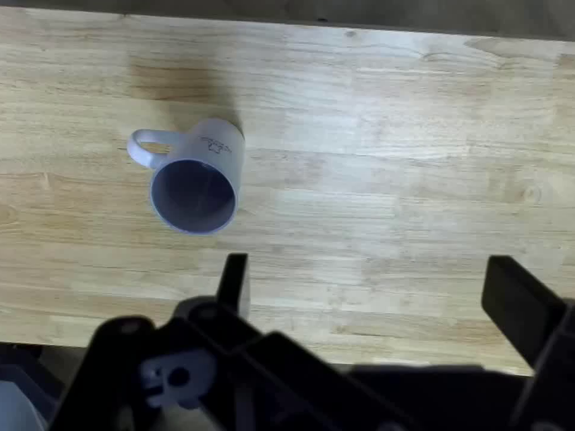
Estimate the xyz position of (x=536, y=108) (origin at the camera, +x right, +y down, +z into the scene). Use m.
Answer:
(0.273, -0.117, 0.484)

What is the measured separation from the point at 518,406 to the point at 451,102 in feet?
1.507

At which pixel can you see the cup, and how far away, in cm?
(218,150), 42.1 cm

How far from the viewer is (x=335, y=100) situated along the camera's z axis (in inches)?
19.18

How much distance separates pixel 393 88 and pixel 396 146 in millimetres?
69

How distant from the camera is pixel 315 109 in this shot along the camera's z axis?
493 millimetres

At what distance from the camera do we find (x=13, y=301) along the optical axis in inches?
26.62

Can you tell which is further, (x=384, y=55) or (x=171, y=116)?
(x=171, y=116)

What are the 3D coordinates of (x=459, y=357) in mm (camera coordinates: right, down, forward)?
(278, 230, 710)

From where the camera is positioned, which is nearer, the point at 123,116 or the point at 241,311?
the point at 241,311

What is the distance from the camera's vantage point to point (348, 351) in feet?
2.334

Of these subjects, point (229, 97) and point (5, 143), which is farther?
point (5, 143)

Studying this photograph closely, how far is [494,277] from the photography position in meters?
0.153

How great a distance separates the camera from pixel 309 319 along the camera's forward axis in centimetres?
67.2

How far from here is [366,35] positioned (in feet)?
1.475

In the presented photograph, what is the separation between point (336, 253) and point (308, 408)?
52.8cm

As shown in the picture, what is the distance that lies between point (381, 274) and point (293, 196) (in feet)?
0.580

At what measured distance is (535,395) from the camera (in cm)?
7.8
